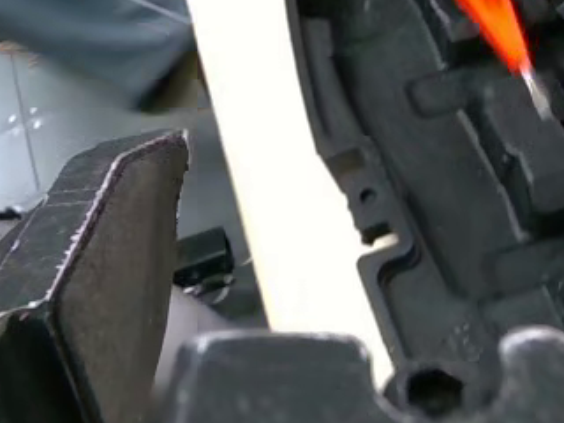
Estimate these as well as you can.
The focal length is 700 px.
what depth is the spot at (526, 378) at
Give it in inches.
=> About 1.9 in.
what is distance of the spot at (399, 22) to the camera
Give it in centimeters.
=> About 26.2 cm.
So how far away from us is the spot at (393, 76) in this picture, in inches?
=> Estimated at 9.8 in.
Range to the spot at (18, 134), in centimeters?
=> 135.4 cm from the camera.
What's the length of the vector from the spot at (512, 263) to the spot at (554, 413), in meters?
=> Around 0.165 m.
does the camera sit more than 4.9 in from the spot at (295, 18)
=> Yes.
